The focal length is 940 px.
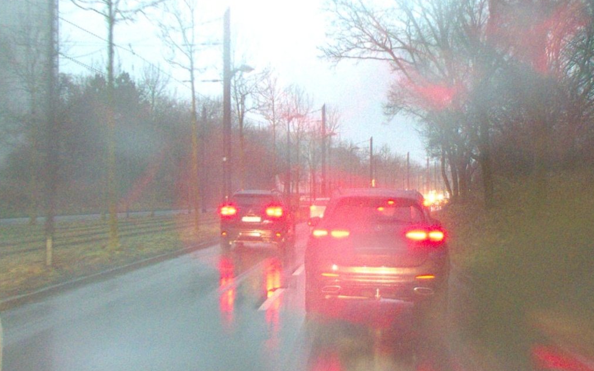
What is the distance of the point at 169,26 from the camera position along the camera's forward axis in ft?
106

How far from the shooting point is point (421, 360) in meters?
11.0

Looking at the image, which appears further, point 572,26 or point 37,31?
point 37,31

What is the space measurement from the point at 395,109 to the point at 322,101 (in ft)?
2.88

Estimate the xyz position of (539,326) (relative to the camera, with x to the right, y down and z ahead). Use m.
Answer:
(2.72, 1.52, 10.45)

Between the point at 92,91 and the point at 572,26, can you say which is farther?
the point at 92,91

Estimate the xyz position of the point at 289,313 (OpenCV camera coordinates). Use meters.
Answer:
(-0.08, 1.44, 11.17)

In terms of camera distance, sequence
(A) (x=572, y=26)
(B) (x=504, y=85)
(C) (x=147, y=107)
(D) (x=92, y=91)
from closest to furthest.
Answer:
(A) (x=572, y=26), (B) (x=504, y=85), (D) (x=92, y=91), (C) (x=147, y=107)

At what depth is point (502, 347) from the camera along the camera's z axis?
1095cm

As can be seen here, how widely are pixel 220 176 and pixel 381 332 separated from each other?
586 inches

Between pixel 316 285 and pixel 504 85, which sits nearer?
pixel 316 285

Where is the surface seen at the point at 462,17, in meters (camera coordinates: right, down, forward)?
(4.13, -4.01, 23.41)

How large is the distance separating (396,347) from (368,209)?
158 cm

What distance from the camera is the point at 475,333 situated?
36.2ft

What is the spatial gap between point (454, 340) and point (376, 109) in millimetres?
2775

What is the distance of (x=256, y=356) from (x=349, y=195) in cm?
211

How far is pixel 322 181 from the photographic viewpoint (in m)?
11.2

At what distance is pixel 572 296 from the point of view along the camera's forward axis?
11522mm

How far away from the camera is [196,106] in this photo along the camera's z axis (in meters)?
32.6

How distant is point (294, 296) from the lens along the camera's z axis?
1117cm

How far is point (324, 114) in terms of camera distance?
446 inches

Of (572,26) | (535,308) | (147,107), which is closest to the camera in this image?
(535,308)

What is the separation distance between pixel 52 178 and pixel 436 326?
8.61m
